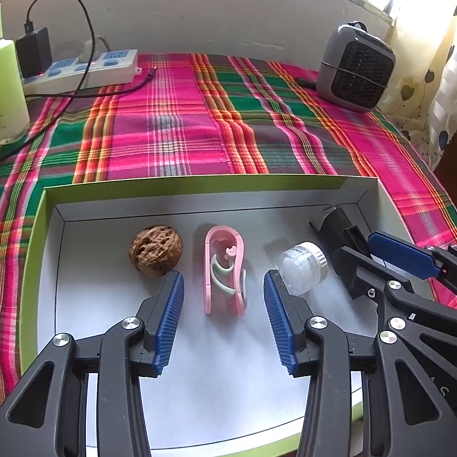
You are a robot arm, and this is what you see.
Would 'it's to the left of the pink clip' be a correct hint for locating the power strip in this photo?
A. yes
B. no
A

Which way, left or right in the camera's view, would the pink clip move if kicked on the side turned away from the power strip?
A. left
B. right
A

Is it true that the pink clip is closer to the camera than the power strip?
A. no
B. yes
B

If this scene were split into depth-ordered layers for compositing, would the layer for the power strip sit below the layer for the pink clip?
A. no
B. yes
B

Sliding the camera sideways to get the walnut out of the shot quickest, which way should it move, left or right?
A. left
B. right
B

To crop the walnut out of the photo while keeping the power strip, which edge should you trim from: top or bottom?
A. bottom
B. top
A

